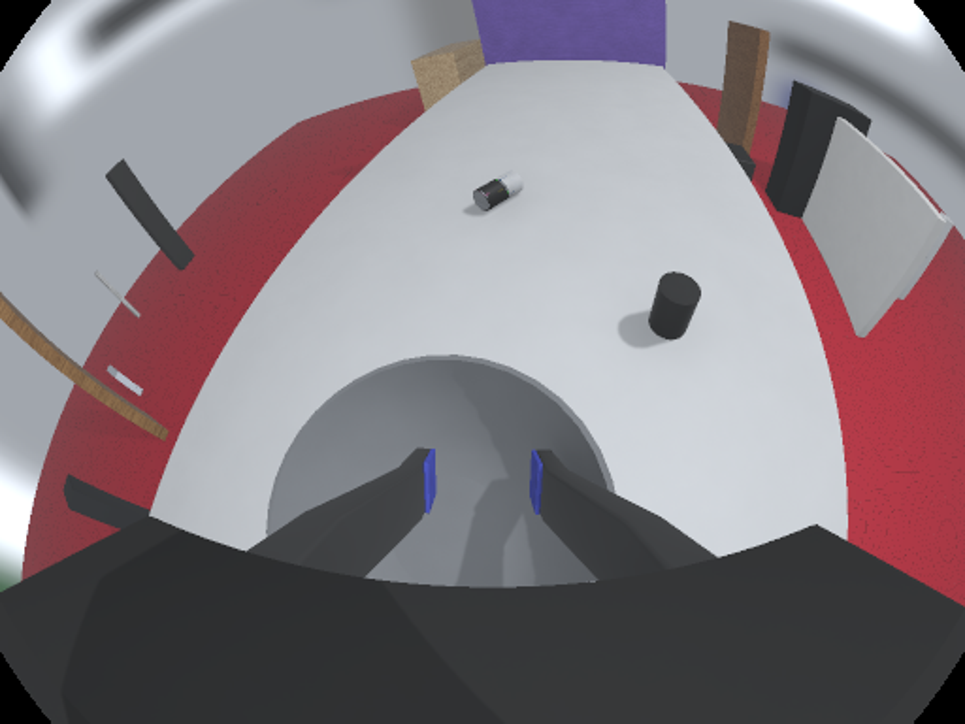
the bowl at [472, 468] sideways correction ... left by 0.007 m
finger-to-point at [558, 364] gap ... 0.098 m
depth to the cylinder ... 0.197 m
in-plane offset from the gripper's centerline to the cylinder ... right by 0.120 m, up by 0.089 m
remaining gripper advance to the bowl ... 0.033 m
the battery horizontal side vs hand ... right
